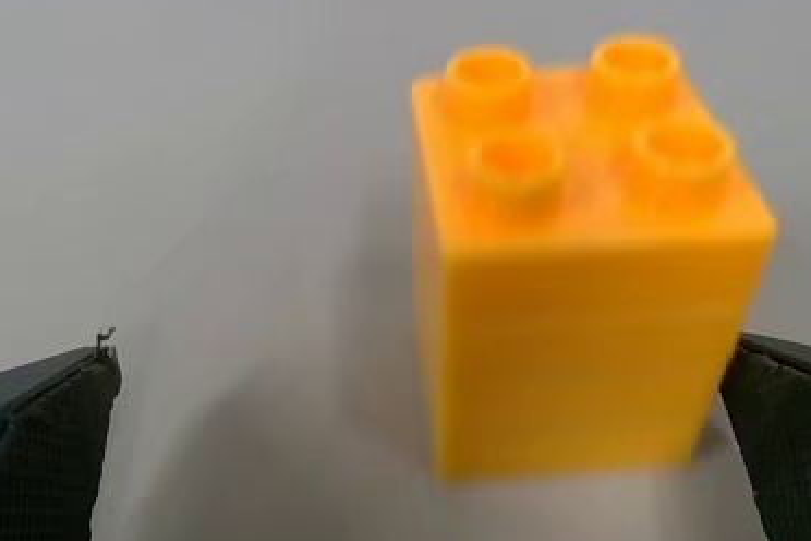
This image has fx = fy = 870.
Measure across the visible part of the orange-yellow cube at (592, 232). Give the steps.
Real span ~ 4.7 cm
Edge pixels: (582, 71), (609, 467)
Span in the image = sqrt((609 - 582)**2 + (467 - 71)**2) = 397 px
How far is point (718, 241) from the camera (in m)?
0.081
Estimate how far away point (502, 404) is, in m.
0.095
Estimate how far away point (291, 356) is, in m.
0.120
